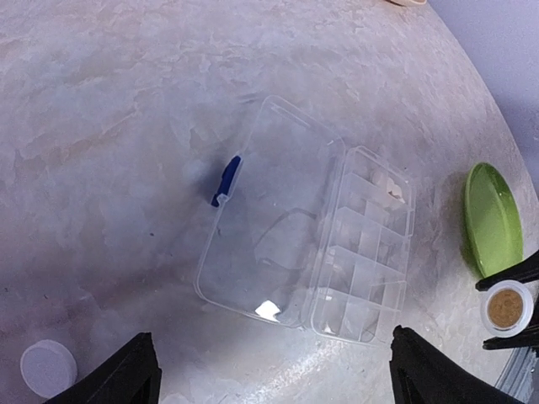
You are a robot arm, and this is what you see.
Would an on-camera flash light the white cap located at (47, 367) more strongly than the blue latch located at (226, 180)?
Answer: yes
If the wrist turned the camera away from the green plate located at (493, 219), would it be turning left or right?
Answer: left
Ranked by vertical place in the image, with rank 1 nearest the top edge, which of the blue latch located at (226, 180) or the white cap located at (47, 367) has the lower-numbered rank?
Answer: the blue latch
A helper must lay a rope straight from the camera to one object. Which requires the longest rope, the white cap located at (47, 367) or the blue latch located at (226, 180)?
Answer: the blue latch
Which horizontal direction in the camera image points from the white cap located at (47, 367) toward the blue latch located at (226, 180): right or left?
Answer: right
